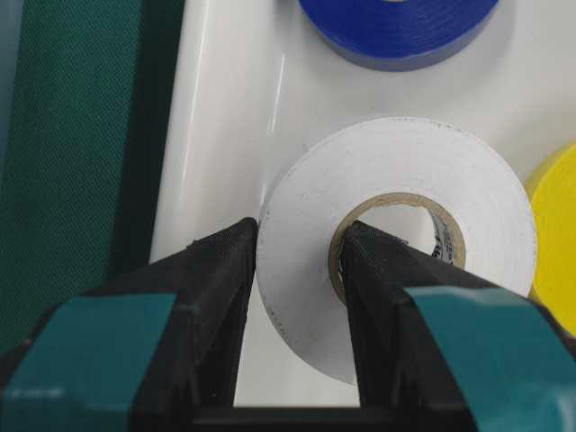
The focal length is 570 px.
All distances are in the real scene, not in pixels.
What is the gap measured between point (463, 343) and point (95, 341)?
0.156 ft

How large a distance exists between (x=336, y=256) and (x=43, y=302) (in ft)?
0.499

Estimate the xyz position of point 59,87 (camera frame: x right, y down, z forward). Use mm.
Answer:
(-88, -50, 230)

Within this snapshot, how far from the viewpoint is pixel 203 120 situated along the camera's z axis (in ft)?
0.620

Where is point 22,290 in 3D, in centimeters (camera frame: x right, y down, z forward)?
(-10.6, 3.2, 23.5)

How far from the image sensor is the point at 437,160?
0.126 metres

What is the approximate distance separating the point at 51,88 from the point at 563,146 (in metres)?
0.195

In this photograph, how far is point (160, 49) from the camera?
0.734 feet

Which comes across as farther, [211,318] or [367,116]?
[367,116]

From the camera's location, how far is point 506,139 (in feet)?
0.654

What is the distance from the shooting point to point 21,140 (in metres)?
0.233

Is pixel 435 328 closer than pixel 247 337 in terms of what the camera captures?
Yes

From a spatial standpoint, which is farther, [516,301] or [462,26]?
[462,26]

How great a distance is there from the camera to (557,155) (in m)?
0.188

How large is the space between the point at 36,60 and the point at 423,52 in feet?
0.500

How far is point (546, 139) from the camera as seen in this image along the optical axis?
0.197 m

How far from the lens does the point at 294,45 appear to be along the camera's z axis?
212 mm

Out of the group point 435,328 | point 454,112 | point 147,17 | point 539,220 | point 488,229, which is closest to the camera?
point 435,328

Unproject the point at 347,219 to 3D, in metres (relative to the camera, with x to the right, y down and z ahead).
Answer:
(0.016, 0.002, 0.129)

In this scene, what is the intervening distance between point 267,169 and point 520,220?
10.5cm

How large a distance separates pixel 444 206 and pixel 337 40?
88mm

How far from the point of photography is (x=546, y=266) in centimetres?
18.0

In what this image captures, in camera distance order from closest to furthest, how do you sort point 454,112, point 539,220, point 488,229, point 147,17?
point 488,229
point 539,220
point 454,112
point 147,17
